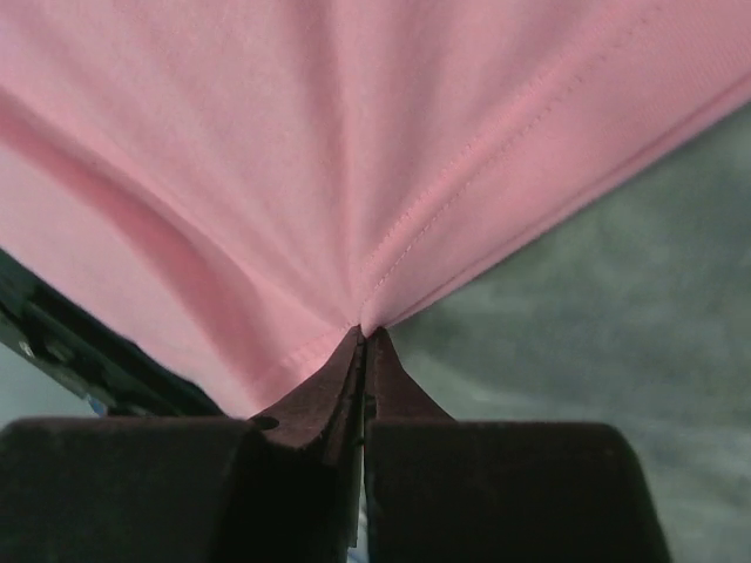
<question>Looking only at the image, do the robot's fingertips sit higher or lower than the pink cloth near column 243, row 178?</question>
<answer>In the image, the robot's fingertips appear lower than the pink cloth near column 243, row 178.</answer>
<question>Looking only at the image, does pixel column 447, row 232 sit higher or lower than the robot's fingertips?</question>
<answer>Pixel column 447, row 232 is higher in the image.</answer>
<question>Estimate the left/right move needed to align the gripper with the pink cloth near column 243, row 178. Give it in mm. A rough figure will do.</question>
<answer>Roughly 37 mm left for the pink cloth.</answer>
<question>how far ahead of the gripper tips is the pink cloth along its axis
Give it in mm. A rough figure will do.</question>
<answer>Around 30 mm to go.</answer>
